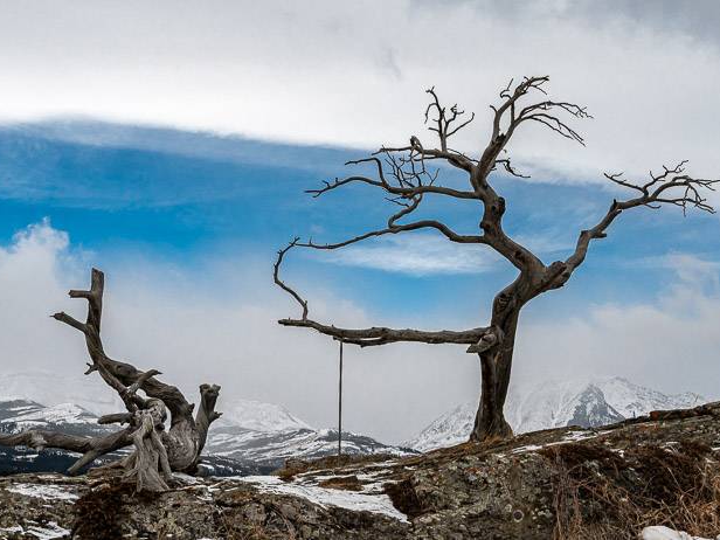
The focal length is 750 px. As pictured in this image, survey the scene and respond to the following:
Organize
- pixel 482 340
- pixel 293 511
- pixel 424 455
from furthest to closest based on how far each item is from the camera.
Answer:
pixel 482 340, pixel 424 455, pixel 293 511

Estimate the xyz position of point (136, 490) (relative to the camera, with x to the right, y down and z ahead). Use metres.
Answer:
(-2.16, 2.13, 7.29)

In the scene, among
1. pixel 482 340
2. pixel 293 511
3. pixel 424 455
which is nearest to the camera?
pixel 293 511

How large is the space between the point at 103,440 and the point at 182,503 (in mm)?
5326

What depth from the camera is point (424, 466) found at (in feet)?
32.4

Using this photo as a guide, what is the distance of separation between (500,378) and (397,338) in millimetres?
2950

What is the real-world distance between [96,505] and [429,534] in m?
3.11

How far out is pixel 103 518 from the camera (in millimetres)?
6819

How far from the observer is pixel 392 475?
9590 mm

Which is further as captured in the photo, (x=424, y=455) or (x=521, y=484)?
(x=424, y=455)

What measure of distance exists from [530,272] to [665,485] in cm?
1229

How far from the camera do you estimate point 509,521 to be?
728cm

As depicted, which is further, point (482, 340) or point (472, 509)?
point (482, 340)

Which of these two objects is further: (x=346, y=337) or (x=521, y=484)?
(x=346, y=337)

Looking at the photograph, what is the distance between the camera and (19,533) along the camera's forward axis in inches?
259

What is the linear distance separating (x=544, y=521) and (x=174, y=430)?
7011 mm

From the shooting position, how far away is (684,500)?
7676 mm

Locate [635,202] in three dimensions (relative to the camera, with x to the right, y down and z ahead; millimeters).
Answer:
(8004, -1955, 21753)

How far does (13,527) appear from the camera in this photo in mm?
6627

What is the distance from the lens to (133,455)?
27.4ft

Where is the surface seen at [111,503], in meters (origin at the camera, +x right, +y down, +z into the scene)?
(-2.31, 2.17, 7.00)

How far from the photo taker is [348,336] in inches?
806

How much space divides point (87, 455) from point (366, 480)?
4.78m
